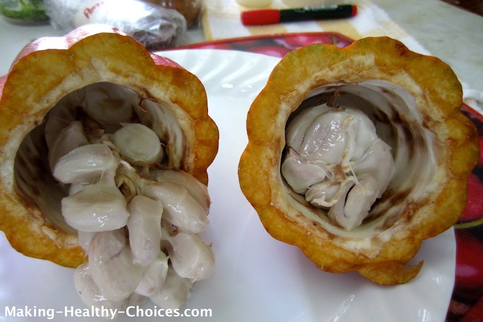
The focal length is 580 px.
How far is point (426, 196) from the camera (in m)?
0.418
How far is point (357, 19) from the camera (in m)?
0.717
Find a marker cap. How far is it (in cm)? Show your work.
Position in the image: (261, 17)
Edge pixels: (241, 18), (279, 16)
Apparent size = sqrt((279 - 241)^2 + (18 - 16)^2) = 38 px
True size: about 4.6 cm
Depth = focal length * true size / apparent size = 580 * 4.6 / 38 = 70.2 cm
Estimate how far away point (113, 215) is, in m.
0.400
